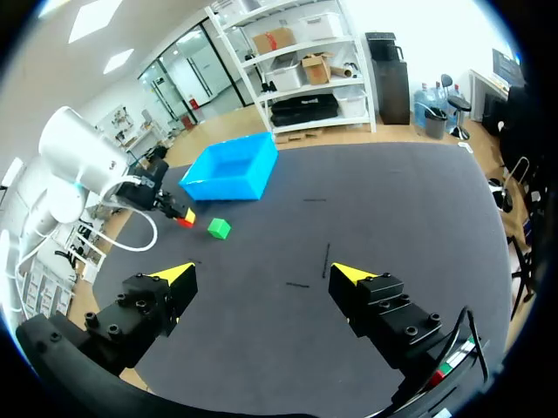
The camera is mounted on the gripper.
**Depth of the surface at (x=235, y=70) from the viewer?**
About 9.5 feet

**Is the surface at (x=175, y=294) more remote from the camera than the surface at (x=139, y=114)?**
No

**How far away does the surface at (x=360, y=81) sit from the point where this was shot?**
About 3.9 feet

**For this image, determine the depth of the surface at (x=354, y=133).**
About 5.2 feet

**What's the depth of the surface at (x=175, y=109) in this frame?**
About 12.2 feet

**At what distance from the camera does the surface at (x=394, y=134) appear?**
About 4.5 feet

